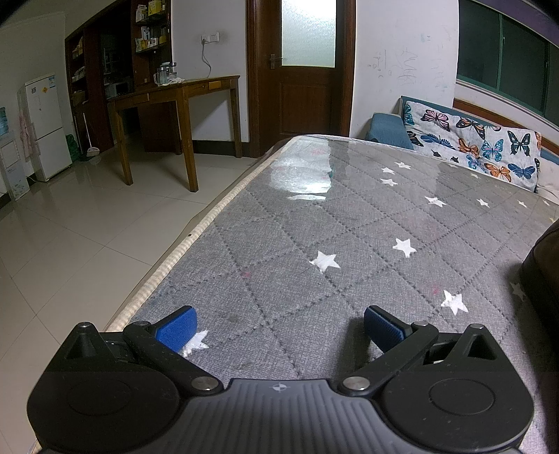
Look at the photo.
<question>Find the real distance, not the image one, between pixel [431, 75] and pixel [268, 242].</question>
<answer>The distance is about 6.5 ft.</answer>
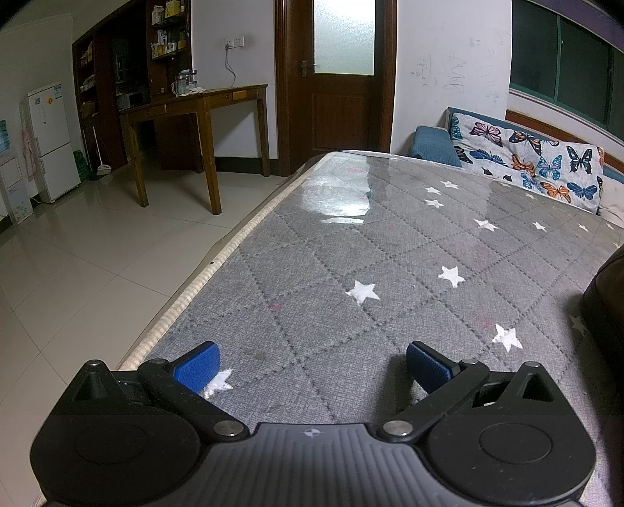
<question>Find the real distance, not the image one, between pixel [65, 295] and pixel [446, 350].</question>
<answer>The distance is about 5.8 ft.</answer>
